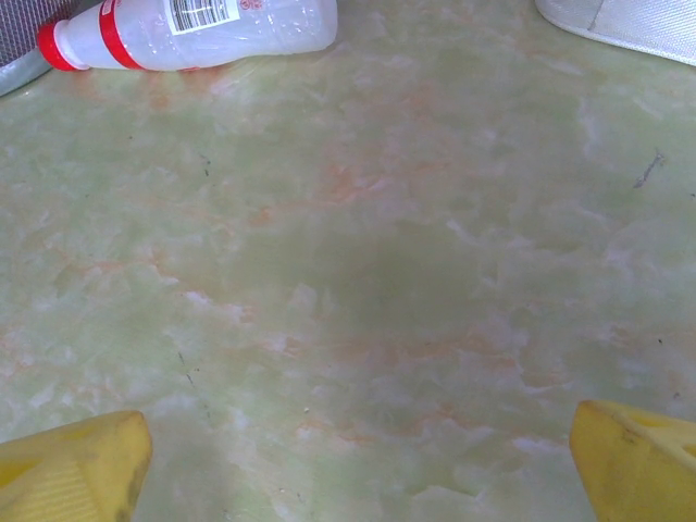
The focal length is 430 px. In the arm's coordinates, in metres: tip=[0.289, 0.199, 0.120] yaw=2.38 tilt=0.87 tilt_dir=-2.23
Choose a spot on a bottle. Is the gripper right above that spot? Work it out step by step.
Bottle: pixel (153, 35)
Spot straight below the gripper: (389, 442)
Error right in the picture ≈ -0.125 m
Error up in the picture ≈ 0.225 m
Picture right, in the arm's axes = (cos(yaw), sin(yaw)) = (cos(2.38), sin(2.38)) = (-0.724, 0.690)
Picture up, in the arm's axes = (-sin(yaw), cos(yaw)) = (-0.690, -0.724)
Move = error right * picture right + error up * picture up = -0.125 * (-0.724, 0.690) + 0.225 * (-0.690, -0.724) = (-0.065, -0.249) m
Goal = tip + move = (0.289, 0.199) + (-0.065, -0.249) = (0.224, -0.050) m
Length of the move = sqrt((-0.065)^2 + (-0.249)^2) = 0.257 m
Lined up (within 0.02 m)? 0.257 >= 0.02, so no
